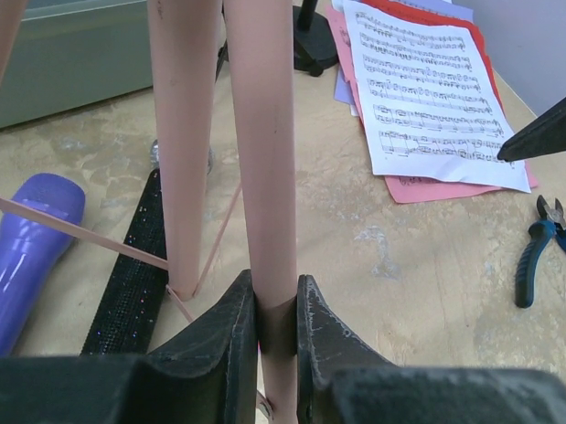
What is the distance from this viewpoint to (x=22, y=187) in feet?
0.949

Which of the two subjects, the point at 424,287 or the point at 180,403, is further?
the point at 424,287

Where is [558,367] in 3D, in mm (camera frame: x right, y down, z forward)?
(253, 143, 346)

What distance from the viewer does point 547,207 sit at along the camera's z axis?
0.425m

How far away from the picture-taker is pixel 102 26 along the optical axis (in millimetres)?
311

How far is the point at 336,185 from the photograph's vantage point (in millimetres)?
398

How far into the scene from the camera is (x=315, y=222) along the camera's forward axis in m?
0.370

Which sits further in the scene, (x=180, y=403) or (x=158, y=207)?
(x=158, y=207)

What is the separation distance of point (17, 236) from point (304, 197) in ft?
0.755

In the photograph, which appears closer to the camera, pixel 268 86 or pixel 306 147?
pixel 268 86

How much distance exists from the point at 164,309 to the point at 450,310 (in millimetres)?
249

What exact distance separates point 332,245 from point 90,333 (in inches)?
8.05

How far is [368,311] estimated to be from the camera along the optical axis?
0.336 meters

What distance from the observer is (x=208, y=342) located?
0.271ft

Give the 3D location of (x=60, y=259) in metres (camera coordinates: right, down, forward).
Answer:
(-0.168, 0.036, 0.305)

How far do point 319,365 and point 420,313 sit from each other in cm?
30.7

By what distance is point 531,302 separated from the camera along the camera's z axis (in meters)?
0.358
